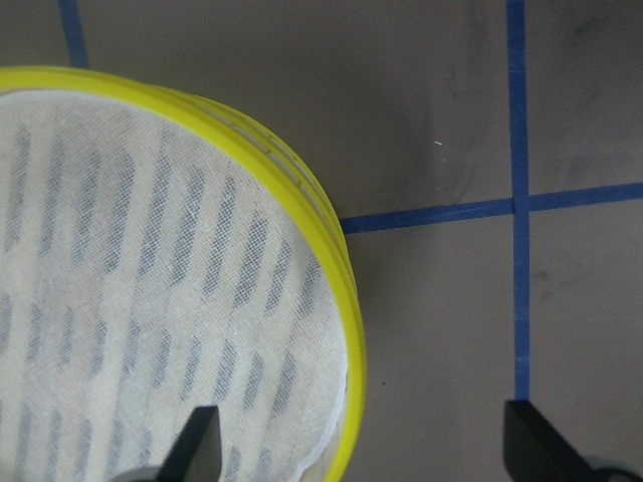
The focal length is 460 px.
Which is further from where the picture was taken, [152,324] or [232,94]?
[232,94]

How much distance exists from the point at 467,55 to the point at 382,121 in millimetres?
59

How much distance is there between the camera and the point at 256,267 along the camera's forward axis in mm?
194

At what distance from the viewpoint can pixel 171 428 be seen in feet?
0.696

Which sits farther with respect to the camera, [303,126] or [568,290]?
[568,290]

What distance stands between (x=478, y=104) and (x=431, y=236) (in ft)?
0.264

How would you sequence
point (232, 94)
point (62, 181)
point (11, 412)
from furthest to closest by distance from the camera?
point (232, 94) > point (11, 412) > point (62, 181)

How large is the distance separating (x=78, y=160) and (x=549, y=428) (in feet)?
0.611

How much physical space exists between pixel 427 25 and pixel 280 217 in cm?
14.7

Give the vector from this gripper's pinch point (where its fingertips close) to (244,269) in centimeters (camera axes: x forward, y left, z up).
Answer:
(3.5, 4.6, 4.7)

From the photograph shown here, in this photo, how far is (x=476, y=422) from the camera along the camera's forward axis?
0.313 m

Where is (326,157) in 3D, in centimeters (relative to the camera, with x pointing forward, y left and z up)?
(26.9, 0.1, 4.7)

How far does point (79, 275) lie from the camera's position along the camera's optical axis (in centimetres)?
19.5

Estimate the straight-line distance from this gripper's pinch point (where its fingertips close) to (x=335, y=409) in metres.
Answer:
0.040

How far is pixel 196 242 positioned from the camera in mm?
192

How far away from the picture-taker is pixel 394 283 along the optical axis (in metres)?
0.289

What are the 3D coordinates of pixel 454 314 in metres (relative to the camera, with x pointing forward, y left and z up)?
(0.295, -0.081, -0.049)

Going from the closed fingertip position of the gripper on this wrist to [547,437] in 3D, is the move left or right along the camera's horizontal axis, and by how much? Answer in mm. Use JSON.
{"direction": "right", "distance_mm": 46}

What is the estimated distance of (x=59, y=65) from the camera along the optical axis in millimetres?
254

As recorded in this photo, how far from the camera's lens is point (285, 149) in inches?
10.08

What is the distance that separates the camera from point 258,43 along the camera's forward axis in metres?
0.254

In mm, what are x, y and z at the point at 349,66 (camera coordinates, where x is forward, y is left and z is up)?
(258, -12, 95)

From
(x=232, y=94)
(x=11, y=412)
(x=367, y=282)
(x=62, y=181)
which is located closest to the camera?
(x=62, y=181)

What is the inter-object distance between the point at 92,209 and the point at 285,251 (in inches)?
3.15

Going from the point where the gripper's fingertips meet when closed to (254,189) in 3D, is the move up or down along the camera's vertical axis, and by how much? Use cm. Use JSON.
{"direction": "up", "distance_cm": 7.9}

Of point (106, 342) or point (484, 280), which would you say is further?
point (484, 280)

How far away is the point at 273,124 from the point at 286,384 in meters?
0.143
